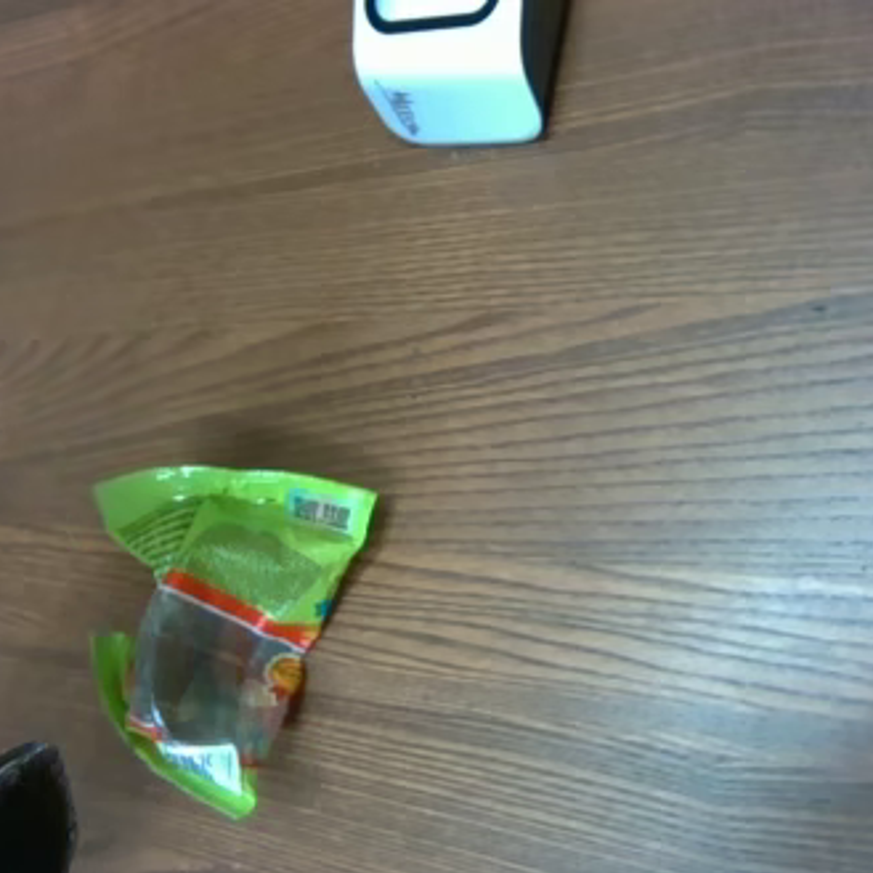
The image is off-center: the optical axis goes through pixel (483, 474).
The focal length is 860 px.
> Estimate the position of the green packet with respect to the gripper's fingertips: three numbers x, y, z in metres, camera axes x right, y up, z backward.
-0.116, 0.002, -0.325
> What is the vector from the point where the gripper's fingertips close together to the white barcode label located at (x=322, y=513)? Camera axes: x right, y up, z backward. Unit: metres.
-0.078, 0.015, -0.324
